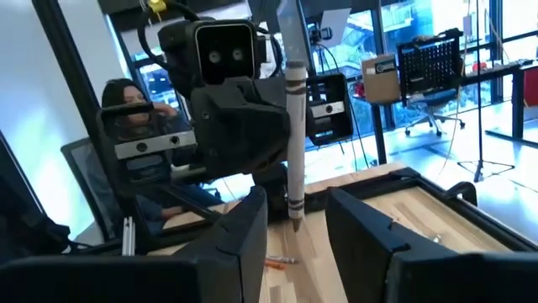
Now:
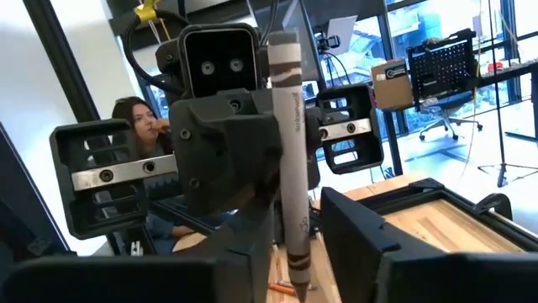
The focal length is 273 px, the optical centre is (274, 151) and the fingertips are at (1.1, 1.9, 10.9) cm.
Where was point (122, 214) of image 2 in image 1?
[151, 177]
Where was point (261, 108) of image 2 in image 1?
[265, 96]
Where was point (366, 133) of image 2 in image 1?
[340, 113]
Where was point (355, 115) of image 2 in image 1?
[331, 98]
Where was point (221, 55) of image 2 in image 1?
[225, 46]
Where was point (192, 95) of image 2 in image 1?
[201, 80]
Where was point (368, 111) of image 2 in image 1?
[343, 95]
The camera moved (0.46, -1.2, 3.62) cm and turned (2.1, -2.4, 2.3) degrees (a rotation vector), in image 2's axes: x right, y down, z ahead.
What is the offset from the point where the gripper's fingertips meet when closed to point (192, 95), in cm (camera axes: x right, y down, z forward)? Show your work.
In image 1: (201, 80)
Lens distortion: small
Without the rotation = (201, 80) rotated by (-2.1, 2.4, -2.3) degrees = (211, 94)
Disparity in x = 211 − 192 = 19 px
Pixels from centre = 211 − 274 = -63 px
Depth = (focal length × move right − pixels from centre × move ahead) / disparity = (273 × 0.46 − (-63) × 3.62) / 19 = (125.58 − (-228.06)) / 19 = 353.64 / 19 = 18.6 cm
Right of the camera = (x − centre x) × depth / focal length = (192 − 274) × 18.6 / 273 = -5.6 cm
Down from the camera = (y − centre y) × depth / focal length = (95 − 151) × 18.6 / 273 = -3.8 cm
Offset = (right, down, depth) − fingertips = (-5.6, -3.8, 18.6) − (1.1, 1.9, 10.9) = (-6.7, -5.7, 7.7) cm
If I closed now, would that point be between the fingertips? no
